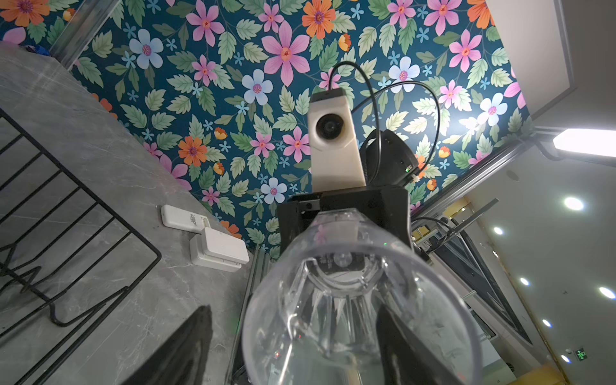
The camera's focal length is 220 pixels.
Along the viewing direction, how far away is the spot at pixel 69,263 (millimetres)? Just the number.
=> 306
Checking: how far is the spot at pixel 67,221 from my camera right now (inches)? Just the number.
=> 13.2
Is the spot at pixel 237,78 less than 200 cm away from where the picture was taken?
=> yes
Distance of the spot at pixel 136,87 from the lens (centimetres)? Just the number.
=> 60.3
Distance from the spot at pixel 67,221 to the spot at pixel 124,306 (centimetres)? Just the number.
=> 15.4
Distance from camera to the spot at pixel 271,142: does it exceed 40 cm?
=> yes
